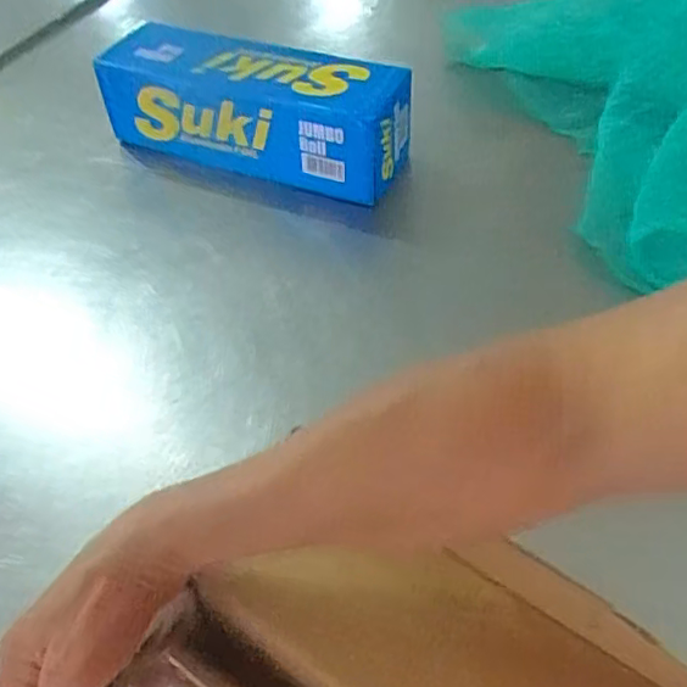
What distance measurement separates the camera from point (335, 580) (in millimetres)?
404

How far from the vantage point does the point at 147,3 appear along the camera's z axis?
1.524 meters

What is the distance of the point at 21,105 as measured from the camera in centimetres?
85.5

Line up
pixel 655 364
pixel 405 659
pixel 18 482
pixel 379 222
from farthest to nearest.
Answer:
pixel 379 222, pixel 18 482, pixel 405 659, pixel 655 364

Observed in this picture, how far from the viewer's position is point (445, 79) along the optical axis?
988 mm

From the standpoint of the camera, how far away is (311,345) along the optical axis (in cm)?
64.8

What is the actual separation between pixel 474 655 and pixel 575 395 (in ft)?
0.594

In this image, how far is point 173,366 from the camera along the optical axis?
651mm

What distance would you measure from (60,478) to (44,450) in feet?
0.118

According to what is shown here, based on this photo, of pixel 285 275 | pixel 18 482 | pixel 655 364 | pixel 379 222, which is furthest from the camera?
pixel 379 222

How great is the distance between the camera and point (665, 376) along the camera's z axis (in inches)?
9.99

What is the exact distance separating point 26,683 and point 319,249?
0.486m

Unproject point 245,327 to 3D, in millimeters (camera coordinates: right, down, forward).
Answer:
(-94, -16, 673)

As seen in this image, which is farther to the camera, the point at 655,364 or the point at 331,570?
the point at 331,570

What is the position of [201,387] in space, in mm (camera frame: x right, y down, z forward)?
(-127, 40, 629)

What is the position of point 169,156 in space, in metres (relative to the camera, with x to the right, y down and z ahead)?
(-0.206, -0.222, 0.835)

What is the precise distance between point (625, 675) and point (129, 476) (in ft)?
1.246

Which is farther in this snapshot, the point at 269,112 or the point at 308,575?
the point at 269,112

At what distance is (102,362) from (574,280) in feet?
1.546

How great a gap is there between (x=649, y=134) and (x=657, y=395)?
64.7 cm

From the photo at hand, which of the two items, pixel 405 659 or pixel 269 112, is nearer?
pixel 405 659

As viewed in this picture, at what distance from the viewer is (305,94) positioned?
0.713m

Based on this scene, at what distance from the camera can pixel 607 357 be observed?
0.899ft
